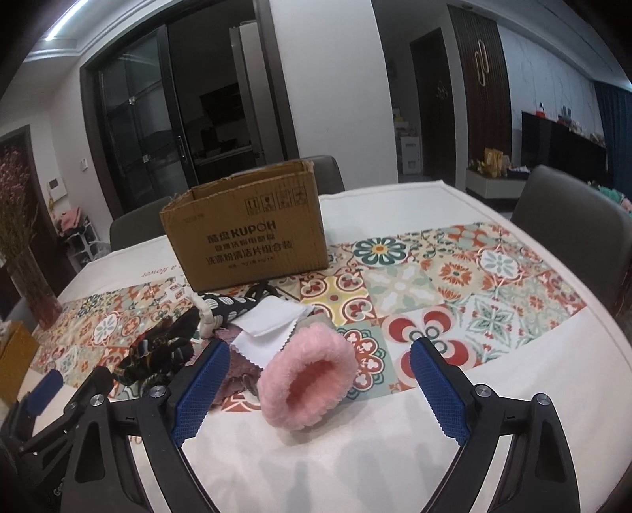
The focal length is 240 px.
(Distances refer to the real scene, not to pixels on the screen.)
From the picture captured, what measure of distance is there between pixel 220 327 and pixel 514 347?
1.079ft

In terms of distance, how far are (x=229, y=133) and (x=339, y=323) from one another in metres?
3.720

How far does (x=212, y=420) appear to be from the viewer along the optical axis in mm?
197

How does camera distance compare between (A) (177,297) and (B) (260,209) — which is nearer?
(B) (260,209)

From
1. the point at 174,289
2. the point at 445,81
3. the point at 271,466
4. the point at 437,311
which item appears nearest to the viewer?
the point at 271,466

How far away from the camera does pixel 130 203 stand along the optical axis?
148.1 centimetres

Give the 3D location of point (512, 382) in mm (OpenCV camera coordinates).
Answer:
(194, 112, 169)

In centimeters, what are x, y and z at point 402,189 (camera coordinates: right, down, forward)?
(23.8, -23.8, 64.5)

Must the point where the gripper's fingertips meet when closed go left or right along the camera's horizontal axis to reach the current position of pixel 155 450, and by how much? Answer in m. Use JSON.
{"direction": "left", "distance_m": 0.045}

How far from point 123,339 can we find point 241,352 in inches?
11.11

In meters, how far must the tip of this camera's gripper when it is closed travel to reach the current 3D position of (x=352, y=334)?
0.148

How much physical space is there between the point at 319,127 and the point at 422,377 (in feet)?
4.738

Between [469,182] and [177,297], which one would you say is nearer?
[177,297]

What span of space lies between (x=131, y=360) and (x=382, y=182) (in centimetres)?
154.1

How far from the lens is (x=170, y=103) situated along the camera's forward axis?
109.2cm

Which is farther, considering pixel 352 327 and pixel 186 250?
pixel 186 250

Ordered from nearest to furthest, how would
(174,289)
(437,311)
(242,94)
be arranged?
(437,311), (174,289), (242,94)

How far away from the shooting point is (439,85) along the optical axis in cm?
204.9

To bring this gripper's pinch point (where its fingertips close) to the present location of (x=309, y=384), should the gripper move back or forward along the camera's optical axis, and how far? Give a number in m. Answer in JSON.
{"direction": "forward", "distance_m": 0.050}

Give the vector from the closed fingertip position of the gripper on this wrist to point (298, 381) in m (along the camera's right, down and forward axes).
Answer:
(-0.018, 0.050, 0.050)

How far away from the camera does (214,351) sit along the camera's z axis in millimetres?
98

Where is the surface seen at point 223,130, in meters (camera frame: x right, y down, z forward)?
(-1.438, -2.108, 2.979)

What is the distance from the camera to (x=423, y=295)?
0.297 metres

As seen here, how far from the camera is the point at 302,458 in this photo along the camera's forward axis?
16.2cm

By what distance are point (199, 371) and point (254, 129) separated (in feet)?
5.696

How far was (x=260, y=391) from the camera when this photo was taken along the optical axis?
0.174 metres

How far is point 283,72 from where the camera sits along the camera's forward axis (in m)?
1.019
